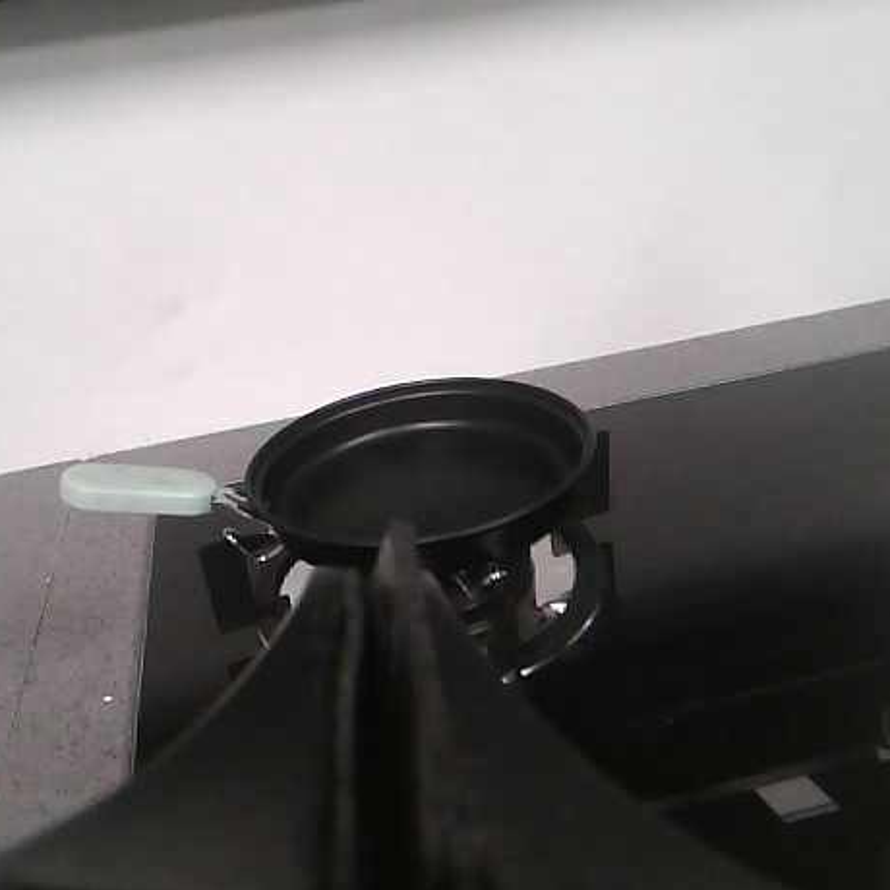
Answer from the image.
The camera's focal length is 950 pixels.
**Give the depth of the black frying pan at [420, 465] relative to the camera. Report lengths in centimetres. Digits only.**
50.2

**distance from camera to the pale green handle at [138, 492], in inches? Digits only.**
15.8

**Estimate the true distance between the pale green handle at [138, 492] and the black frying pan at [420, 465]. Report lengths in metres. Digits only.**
0.159

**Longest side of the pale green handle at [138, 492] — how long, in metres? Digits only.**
0.066

